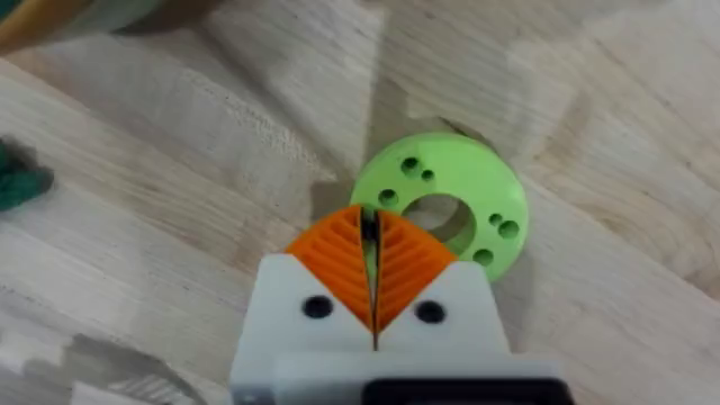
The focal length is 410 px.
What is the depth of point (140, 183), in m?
0.22
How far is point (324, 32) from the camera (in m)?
0.19
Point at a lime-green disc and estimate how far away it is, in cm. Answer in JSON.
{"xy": [441, 163], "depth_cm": 18.9}
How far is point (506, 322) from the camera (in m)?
0.25
